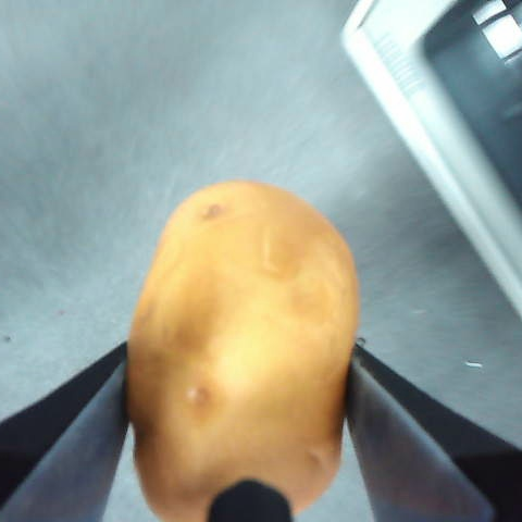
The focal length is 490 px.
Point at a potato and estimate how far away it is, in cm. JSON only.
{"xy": [243, 328], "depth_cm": 9.7}
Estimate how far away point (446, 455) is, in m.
0.080
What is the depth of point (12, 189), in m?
0.313
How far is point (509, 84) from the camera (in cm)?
24.2
